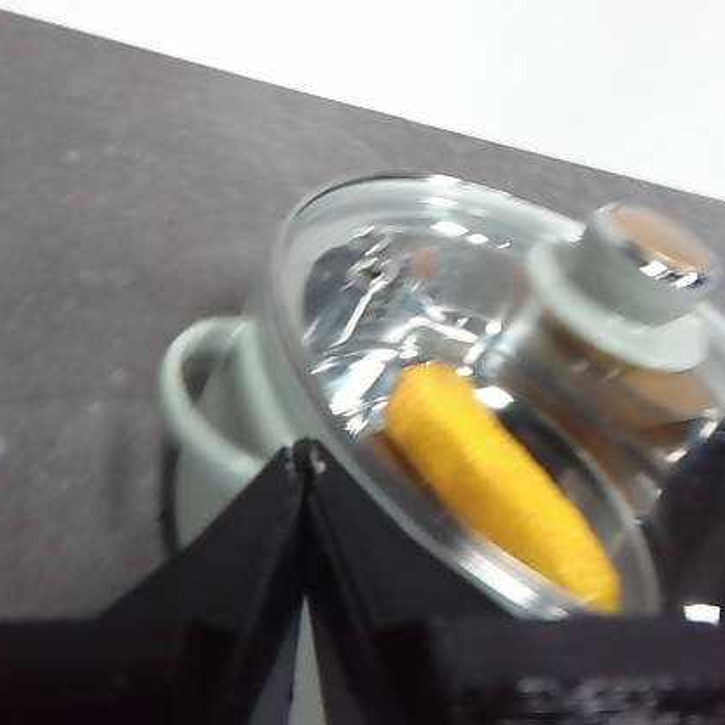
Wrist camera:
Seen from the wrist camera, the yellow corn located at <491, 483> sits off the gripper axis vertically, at 10.9cm down.
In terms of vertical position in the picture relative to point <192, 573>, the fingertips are further up.
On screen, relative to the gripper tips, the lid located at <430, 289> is higher.
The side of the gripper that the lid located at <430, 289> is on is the right.
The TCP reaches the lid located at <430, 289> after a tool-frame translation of 6.2cm right, 5.6cm down and 25.1cm forward.
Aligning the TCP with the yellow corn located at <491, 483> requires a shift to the right.
